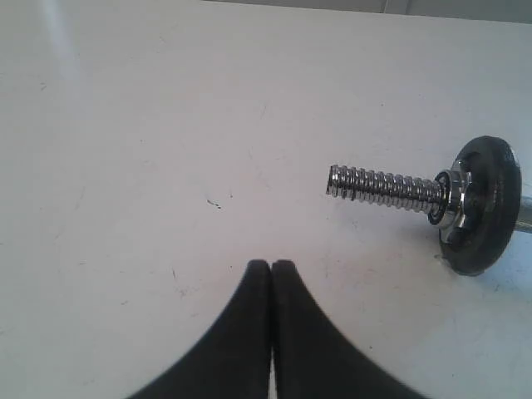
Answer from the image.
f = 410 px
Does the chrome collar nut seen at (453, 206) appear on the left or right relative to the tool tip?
right
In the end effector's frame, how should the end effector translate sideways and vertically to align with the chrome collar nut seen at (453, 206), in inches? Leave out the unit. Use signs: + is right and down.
4.2, 1.0
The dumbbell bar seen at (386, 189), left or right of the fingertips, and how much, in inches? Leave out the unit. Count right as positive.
2.8
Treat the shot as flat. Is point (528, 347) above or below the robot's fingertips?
below
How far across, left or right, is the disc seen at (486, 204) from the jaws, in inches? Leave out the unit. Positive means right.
4.7
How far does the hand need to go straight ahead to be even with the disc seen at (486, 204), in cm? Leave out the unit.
10.4
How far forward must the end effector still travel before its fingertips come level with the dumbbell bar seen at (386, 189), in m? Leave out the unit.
0.130
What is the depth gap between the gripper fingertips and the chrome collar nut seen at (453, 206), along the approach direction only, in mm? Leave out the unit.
117
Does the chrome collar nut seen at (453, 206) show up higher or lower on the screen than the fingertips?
higher
